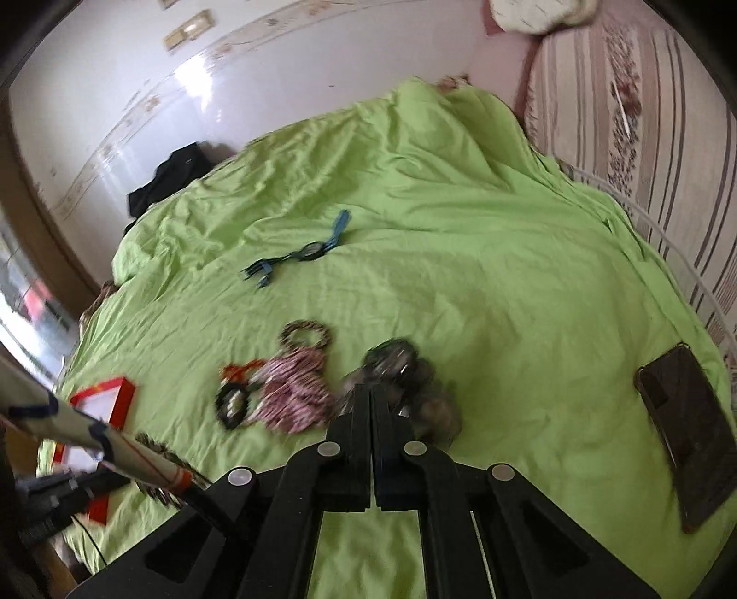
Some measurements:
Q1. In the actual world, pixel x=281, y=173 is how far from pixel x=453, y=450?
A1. Roughly 53.0 cm in a straight line.

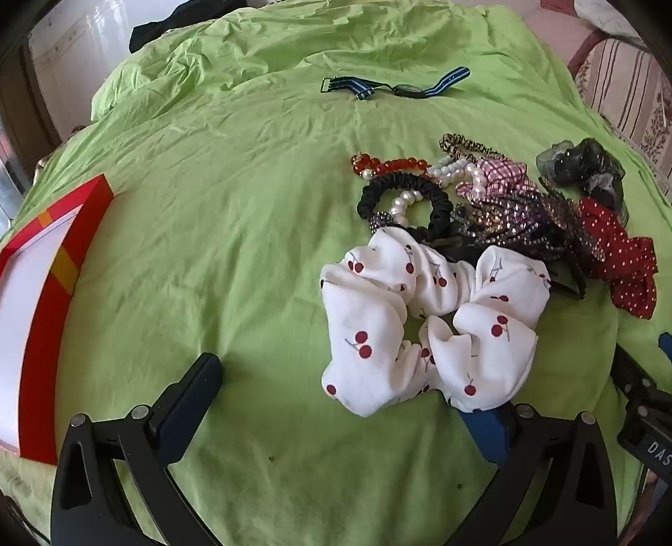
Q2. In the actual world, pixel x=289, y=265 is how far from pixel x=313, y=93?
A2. Roughly 27.1 cm in a straight line.

